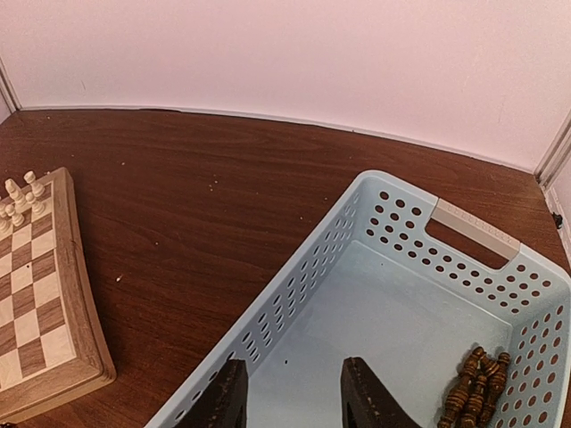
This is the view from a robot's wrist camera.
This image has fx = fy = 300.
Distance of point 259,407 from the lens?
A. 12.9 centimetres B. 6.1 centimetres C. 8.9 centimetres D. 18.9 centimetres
D

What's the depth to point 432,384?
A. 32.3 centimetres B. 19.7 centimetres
B

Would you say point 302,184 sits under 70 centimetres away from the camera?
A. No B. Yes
B

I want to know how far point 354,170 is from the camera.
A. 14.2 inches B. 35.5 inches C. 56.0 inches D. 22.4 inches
A

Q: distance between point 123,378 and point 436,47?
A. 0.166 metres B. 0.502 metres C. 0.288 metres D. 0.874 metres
B

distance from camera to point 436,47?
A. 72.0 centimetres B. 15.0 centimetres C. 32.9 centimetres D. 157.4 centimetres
C

